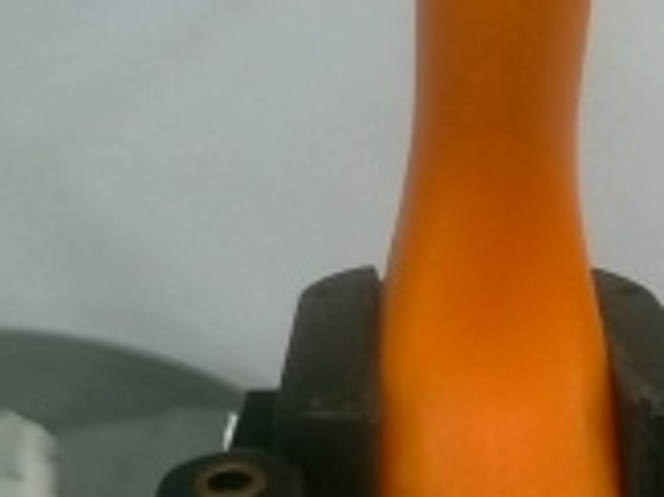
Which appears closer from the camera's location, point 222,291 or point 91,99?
point 222,291

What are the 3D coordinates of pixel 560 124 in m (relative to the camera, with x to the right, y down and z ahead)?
(0.027, -0.014, 0.103)

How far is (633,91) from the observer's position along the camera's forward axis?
9.84 inches

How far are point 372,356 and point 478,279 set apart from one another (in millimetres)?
14

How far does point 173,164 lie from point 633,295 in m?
0.187

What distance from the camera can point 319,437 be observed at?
2.97 inches

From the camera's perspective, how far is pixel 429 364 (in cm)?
8.4

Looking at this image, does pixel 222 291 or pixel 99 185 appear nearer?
pixel 222 291

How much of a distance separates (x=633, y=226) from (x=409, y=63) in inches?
3.45

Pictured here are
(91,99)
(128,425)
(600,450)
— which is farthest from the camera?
(91,99)

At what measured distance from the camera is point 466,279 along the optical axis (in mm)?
90

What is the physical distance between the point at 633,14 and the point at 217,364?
164 mm

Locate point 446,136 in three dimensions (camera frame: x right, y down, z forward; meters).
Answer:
(0.014, -0.013, 0.104)

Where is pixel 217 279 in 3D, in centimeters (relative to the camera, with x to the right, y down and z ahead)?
(-3.0, 0.8, 23.7)

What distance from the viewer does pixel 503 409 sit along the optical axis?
0.079 metres

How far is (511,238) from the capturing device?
9.4 cm

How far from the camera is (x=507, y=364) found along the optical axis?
82mm

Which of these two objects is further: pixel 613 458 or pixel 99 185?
pixel 99 185

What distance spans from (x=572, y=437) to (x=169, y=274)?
0.577ft

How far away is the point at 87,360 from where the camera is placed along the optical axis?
211 mm

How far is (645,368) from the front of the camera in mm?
80

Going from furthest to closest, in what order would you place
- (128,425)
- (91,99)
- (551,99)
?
(91,99) > (128,425) > (551,99)
